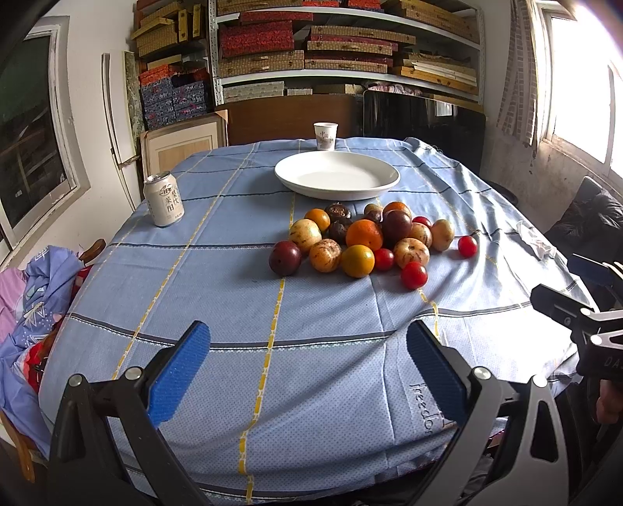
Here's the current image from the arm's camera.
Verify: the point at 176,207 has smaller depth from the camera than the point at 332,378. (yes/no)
No.
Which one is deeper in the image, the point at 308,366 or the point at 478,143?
The point at 478,143.
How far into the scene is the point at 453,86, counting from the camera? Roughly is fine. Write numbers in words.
One thousand one hundred twenty-four millimetres.
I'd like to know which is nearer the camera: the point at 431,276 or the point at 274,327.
The point at 274,327.
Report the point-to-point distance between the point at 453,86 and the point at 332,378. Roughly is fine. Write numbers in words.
One thousand eight hundred ninety-seven millimetres.
